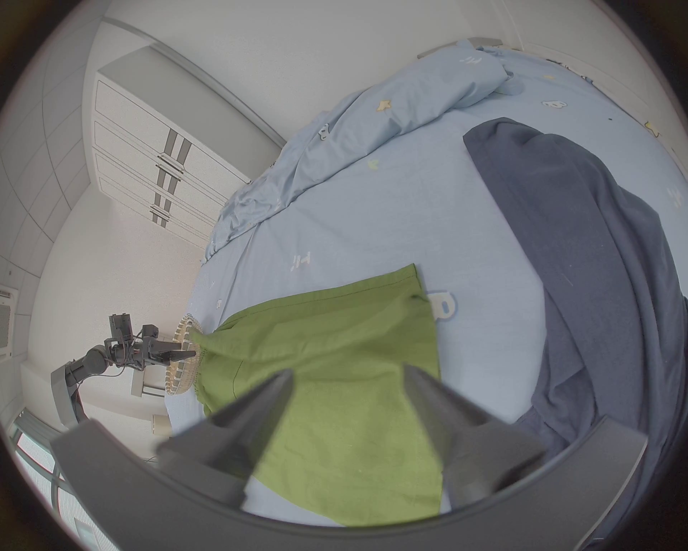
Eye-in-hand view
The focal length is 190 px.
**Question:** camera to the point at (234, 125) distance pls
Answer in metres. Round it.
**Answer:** around 0.98 m

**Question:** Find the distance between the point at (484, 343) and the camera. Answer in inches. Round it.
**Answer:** around 5 in

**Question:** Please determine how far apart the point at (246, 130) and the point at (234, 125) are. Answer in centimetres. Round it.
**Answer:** around 10 cm

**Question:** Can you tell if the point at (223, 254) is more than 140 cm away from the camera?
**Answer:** no

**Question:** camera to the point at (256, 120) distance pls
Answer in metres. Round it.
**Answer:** around 1.09 m

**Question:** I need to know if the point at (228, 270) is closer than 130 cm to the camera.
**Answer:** yes

